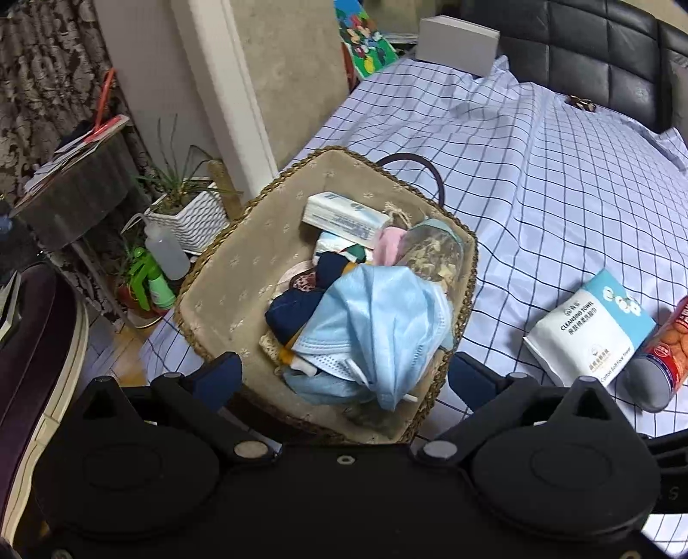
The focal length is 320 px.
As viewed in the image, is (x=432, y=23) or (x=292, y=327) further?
(x=432, y=23)

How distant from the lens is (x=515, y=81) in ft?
2.275

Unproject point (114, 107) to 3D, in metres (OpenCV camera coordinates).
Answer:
(-0.616, -0.459, 0.594)

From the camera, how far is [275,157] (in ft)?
1.870

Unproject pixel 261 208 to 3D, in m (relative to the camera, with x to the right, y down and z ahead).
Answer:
(-0.067, -0.056, 0.243)

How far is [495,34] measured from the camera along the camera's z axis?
690 millimetres

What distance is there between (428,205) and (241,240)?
0.584ft

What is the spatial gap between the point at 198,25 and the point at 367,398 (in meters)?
0.519

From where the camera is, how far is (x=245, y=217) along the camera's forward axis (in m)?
0.232

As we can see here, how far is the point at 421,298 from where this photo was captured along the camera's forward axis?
0.187 metres

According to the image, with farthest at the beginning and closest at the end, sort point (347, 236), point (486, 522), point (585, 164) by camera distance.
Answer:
point (585, 164) → point (347, 236) → point (486, 522)

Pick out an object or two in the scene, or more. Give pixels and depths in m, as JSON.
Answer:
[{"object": "checked cloth", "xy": [538, 181], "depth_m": 0.429}]

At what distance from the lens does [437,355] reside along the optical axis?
0.741 ft

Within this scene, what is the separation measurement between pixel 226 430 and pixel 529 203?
1.550 ft

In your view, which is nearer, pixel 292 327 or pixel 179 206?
pixel 292 327

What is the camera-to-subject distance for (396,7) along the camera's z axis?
88.1 centimetres

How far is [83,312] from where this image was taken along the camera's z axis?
587 mm

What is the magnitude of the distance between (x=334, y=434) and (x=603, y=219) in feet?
1.570
